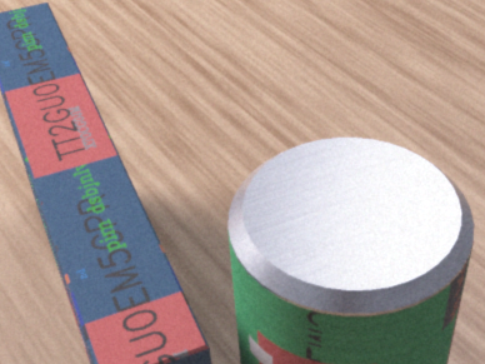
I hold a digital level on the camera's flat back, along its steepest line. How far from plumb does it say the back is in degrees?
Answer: About 42 deg
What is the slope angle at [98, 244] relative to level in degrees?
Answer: About 0 deg
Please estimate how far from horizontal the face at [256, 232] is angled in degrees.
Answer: About 0 deg
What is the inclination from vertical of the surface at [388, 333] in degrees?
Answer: About 0 deg
